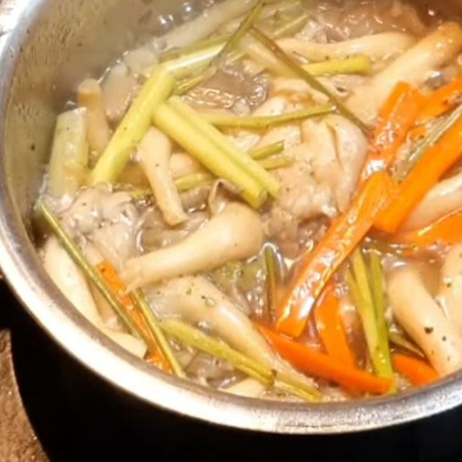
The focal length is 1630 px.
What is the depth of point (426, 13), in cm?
63.2
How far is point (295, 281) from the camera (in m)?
0.54
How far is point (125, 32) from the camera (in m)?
0.62
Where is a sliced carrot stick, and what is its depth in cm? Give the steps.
Location: (333, 251)
Endpoints: (280, 329), (385, 173)
Span in pixels = √((385 - 280)² + (329 - 173)²) = 188 px
Real span ≈ 6.3 cm
Depth = focal length · real span / span in pixels = 1630 · 6.3 / 188 = 54.6 cm
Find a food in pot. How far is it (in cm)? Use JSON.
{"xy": [311, 199], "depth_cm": 55.4}
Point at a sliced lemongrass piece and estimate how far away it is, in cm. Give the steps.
Location: (237, 359)
Endpoints: (160, 322), (318, 399)
Span in pixels = √((318 - 160)² + (399 - 322)²) = 176 px
Real span ≈ 5.6 cm
Depth = focal length · real span / span in pixels = 1630 · 5.6 / 176 = 51.9 cm
